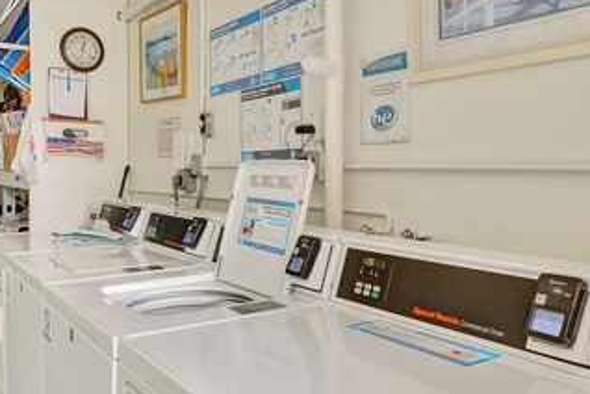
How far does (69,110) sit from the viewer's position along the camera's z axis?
3181 millimetres

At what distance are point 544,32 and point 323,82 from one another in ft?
2.58

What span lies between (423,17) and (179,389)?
1184 millimetres

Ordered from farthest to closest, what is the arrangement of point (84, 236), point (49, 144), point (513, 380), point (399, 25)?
point (49, 144)
point (84, 236)
point (399, 25)
point (513, 380)

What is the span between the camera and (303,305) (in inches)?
55.3

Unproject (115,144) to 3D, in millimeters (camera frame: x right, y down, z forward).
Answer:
(-1133, -338, 3364)

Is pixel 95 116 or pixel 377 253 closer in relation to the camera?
pixel 377 253

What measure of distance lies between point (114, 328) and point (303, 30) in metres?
1.27

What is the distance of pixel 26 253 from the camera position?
2.13 meters

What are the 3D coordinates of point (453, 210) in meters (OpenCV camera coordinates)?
(0.43, 0.03, 1.51)

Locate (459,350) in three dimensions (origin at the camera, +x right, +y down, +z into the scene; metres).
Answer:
(0.31, 0.29, 1.07)

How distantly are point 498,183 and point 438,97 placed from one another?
30cm

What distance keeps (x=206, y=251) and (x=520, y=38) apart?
1.23 metres

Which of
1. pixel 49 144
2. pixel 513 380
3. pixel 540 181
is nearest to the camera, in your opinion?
pixel 513 380

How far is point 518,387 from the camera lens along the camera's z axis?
90cm

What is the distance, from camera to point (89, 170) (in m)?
3.29

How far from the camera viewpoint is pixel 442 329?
3.79 feet

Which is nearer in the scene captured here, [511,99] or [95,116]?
[511,99]

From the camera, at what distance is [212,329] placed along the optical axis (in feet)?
3.88

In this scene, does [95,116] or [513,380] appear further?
[95,116]

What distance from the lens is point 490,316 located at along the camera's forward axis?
1.09m

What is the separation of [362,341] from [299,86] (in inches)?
45.4

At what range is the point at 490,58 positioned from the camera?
4.54 feet
